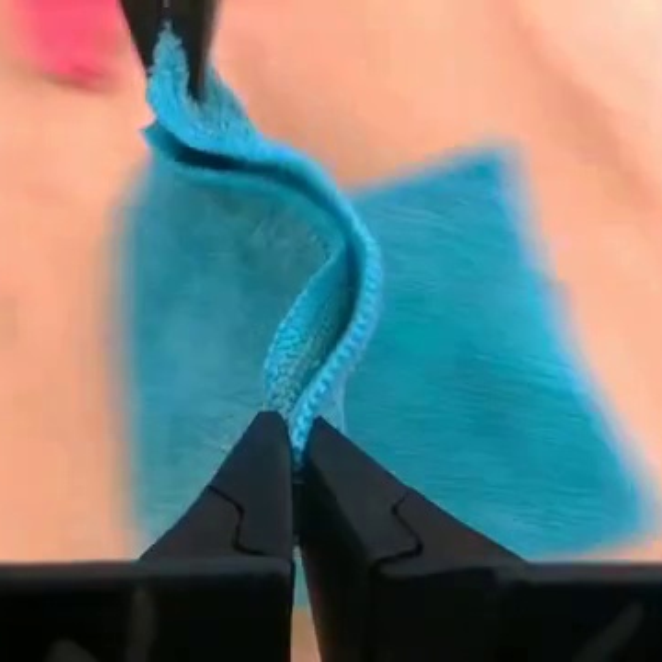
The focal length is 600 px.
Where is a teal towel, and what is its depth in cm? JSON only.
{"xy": [495, 385], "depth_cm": 20.9}
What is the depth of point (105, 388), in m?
0.237
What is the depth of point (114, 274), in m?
0.260
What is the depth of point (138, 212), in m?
0.272
